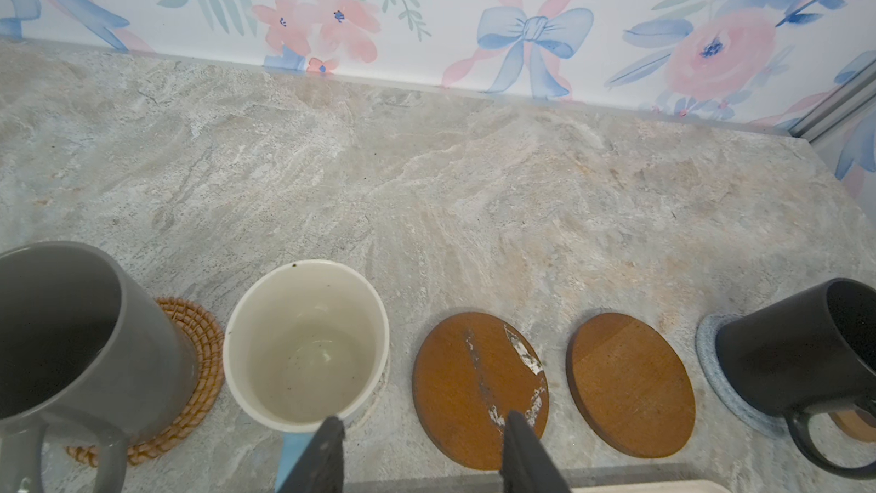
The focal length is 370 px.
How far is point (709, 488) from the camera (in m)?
0.278
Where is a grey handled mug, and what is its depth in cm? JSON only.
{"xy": [43, 347], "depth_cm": 21.7}
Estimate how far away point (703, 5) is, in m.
0.450
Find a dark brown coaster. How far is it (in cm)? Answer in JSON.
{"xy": [478, 377], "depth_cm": 29.2}
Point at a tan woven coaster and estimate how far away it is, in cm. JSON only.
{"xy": [189, 316], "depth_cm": 28.9}
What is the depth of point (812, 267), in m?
0.433
